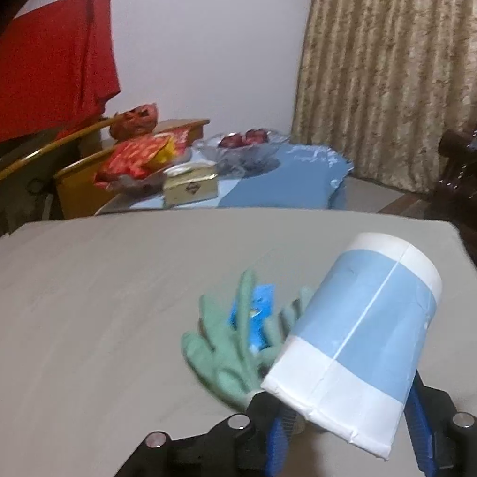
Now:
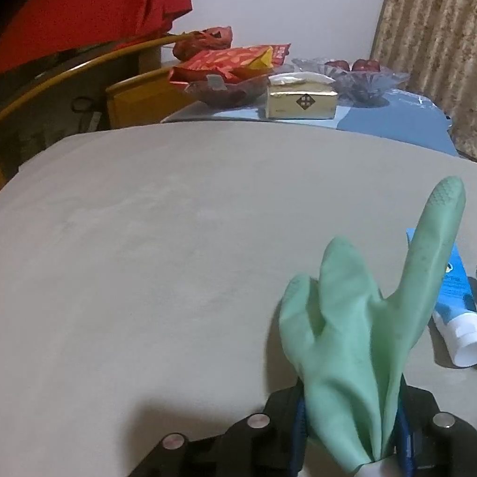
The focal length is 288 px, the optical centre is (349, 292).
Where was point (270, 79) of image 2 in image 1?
[166, 172]
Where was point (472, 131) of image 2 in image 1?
[396, 163]
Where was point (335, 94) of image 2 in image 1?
[213, 176]
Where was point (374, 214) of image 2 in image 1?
[216, 281]
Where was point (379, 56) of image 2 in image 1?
[301, 106]
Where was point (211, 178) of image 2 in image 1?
[120, 268]
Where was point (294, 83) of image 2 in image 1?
[185, 173]
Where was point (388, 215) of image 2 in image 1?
[226, 280]
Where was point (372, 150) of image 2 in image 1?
[237, 223]
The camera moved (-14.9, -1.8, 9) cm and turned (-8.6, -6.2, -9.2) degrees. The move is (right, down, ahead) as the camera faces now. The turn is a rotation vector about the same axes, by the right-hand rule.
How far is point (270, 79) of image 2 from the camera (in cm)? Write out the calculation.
Match in image 1: (166, 172)
Lens distortion: too large to triangulate
Depth ≈ 36.4 cm
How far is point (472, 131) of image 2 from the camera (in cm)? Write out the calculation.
Match in image 1: (396, 163)
Lens distortion: too large to triangulate
Depth ≈ 172.9 cm
